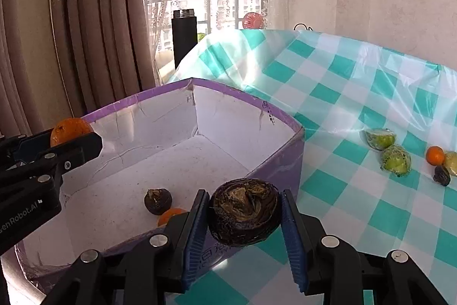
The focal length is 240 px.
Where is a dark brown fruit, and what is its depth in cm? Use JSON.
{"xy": [442, 174], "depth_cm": 29.5}
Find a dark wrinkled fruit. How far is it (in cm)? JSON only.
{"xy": [245, 207], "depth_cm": 10.6}
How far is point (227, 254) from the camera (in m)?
0.234
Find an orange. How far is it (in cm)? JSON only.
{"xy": [67, 129], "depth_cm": 13.0}
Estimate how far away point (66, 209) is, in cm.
28.7
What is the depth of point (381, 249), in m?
0.230
